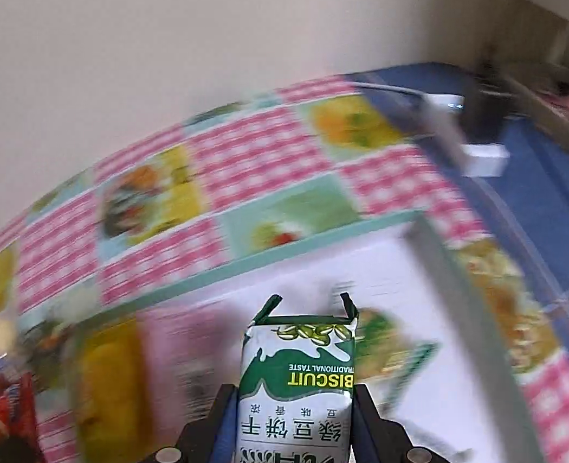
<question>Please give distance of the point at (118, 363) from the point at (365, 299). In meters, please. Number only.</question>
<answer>0.174</answer>
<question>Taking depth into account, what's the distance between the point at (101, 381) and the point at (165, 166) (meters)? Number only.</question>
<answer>0.242</answer>
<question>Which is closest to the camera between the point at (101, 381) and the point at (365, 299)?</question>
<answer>point at (101, 381)</answer>
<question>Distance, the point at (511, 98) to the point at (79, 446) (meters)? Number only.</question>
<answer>0.438</answer>
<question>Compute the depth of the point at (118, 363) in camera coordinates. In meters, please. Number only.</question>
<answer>0.183</answer>
